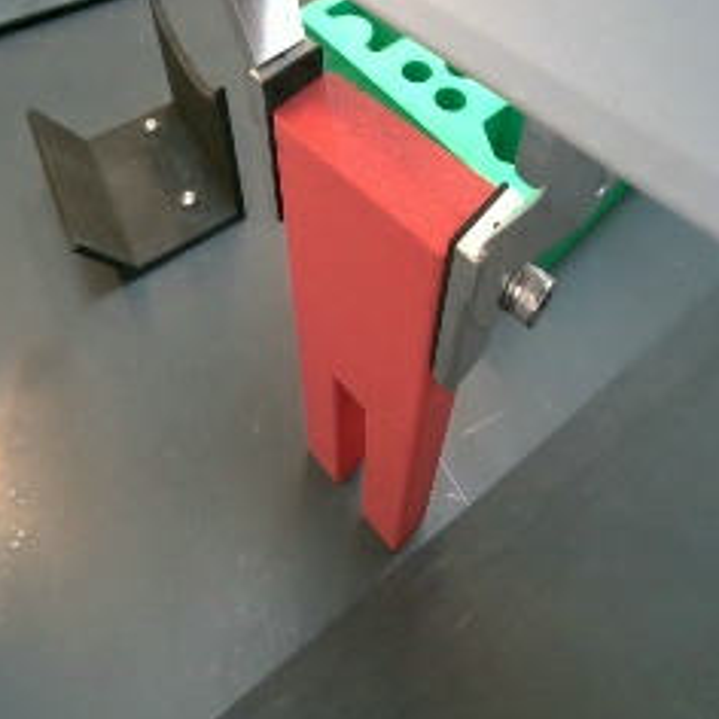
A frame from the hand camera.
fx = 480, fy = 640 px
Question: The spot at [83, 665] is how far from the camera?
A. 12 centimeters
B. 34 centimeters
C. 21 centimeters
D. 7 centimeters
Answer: C

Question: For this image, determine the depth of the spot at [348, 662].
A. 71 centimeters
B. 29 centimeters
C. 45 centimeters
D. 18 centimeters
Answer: D

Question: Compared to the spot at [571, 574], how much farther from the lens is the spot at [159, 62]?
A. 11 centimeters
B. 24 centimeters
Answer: B

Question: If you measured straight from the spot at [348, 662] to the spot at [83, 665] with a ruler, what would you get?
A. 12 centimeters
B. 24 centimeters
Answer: A

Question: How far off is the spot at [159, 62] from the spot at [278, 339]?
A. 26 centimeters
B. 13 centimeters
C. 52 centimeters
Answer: A

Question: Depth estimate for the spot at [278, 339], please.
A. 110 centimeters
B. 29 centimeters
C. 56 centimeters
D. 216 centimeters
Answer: B

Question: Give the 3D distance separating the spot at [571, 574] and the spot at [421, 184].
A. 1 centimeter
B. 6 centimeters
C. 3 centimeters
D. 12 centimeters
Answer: D

